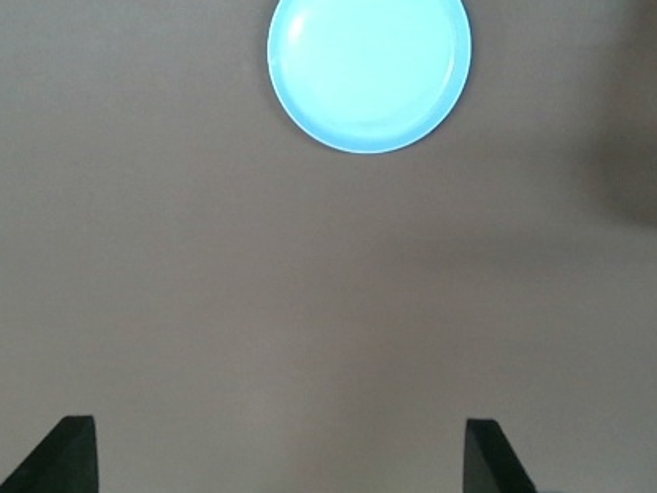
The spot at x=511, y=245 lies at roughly 630 mm from the camera.
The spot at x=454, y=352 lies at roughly 665 mm from the camera.
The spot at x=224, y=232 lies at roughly 634 mm from the camera.
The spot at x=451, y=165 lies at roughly 608 mm from the camera.
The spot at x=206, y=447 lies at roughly 706 mm from the camera.
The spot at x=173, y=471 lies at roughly 717 mm from the camera.
